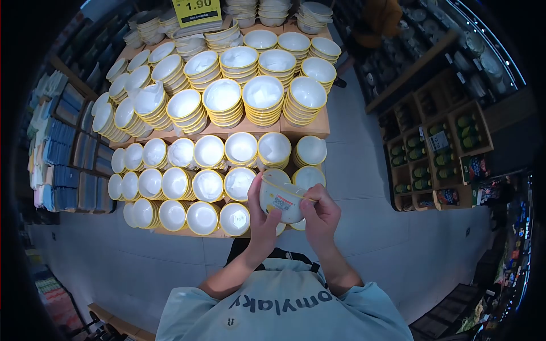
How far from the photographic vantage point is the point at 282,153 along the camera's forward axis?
64.7 centimetres

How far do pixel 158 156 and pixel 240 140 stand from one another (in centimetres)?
37.0

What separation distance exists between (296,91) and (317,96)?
0.078m

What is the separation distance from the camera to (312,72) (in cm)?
51.3

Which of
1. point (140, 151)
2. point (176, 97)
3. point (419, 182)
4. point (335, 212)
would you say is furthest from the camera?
point (419, 182)

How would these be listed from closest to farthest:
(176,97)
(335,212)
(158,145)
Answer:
1. (335,212)
2. (176,97)
3. (158,145)

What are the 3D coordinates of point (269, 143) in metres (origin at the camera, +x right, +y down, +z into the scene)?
(-0.043, -0.143, 0.635)

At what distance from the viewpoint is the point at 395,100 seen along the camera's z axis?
1.542 m

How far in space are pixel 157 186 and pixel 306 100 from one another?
2.148 ft

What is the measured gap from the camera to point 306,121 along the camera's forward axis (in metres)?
0.544

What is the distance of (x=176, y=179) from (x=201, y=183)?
10.4cm

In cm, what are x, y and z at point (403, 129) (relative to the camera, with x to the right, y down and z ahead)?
(133.9, -57.5, 151.0)

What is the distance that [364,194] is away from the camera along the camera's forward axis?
1963 mm

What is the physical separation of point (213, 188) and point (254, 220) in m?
0.393

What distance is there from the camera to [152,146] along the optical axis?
0.564 metres

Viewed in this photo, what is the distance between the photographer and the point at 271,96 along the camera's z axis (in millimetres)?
474

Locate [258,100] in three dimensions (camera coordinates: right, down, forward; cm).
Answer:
(-6.9, -24.2, 47.5)

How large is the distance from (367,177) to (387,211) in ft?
1.646

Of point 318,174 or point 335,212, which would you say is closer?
point 335,212

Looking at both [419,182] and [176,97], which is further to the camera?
[419,182]

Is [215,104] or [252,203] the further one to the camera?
[215,104]

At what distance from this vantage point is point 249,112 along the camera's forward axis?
524 millimetres

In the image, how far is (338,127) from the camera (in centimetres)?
190.5
